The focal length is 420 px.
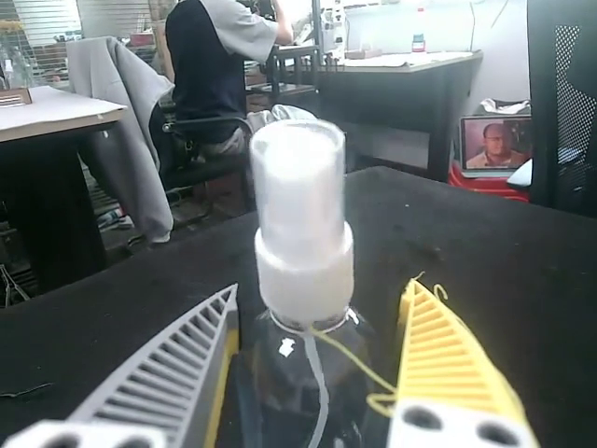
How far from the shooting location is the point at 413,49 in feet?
6.339

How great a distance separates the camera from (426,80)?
1738 mm

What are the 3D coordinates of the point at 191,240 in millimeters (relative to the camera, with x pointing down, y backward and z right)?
(19, -367, -83)

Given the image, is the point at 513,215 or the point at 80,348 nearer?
the point at 80,348

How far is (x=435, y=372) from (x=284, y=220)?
4.5 centimetres

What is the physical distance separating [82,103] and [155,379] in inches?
49.42

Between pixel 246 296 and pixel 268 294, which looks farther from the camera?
pixel 246 296

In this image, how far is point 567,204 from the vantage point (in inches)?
24.37

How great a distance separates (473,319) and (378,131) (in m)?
1.976

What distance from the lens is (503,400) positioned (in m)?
0.080

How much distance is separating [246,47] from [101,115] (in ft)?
1.864

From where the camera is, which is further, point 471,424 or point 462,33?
point 462,33

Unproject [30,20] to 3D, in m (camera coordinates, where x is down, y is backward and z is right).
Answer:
(-0.922, -1.972, -1.199)

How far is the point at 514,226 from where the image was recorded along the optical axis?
34.9 centimetres

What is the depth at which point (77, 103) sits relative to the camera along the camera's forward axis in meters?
1.173

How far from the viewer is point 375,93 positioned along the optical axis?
2.021 meters

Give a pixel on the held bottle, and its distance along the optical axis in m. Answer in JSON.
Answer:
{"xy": [299, 373], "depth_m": 0.106}

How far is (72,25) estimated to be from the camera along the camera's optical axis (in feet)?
6.889
